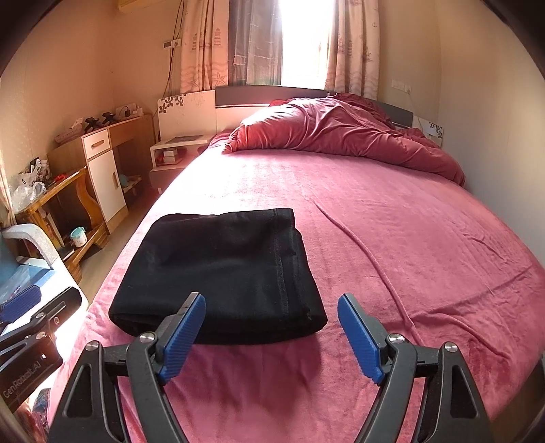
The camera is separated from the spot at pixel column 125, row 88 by 1.3 m.
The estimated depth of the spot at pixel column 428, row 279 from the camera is 0.3 m.
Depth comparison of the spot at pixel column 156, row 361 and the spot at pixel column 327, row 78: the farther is the spot at pixel column 327, row 78.
